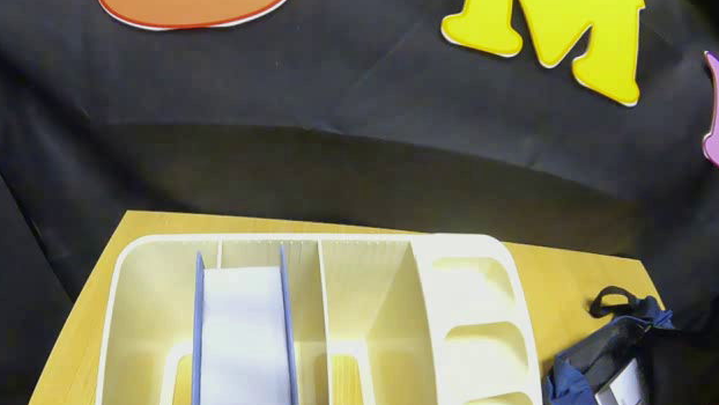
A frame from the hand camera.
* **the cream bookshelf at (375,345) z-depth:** 0.387 m
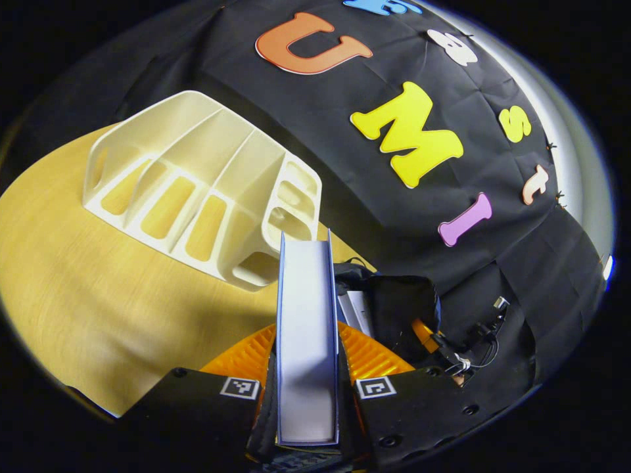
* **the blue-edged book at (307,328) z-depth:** 0.114 m
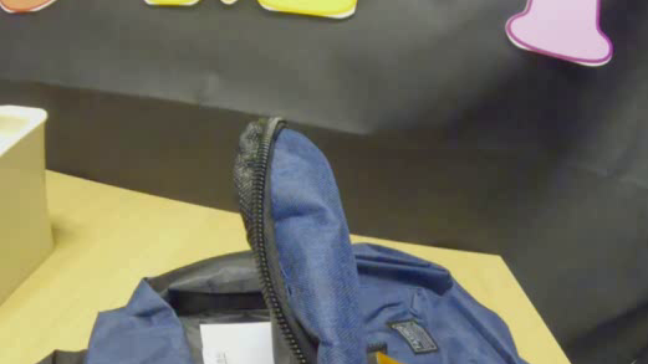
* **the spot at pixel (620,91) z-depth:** 0.481 m
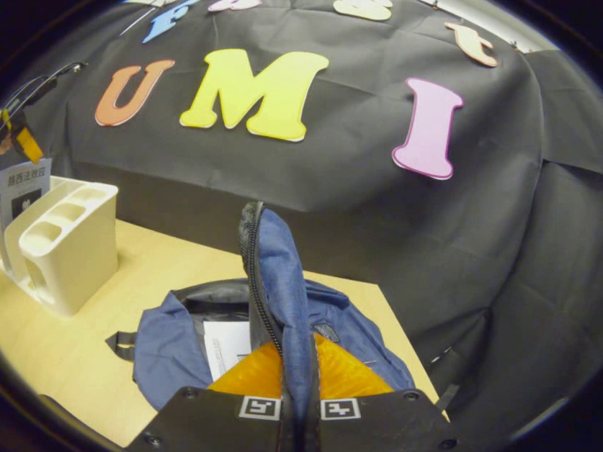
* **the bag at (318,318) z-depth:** 0.358 m
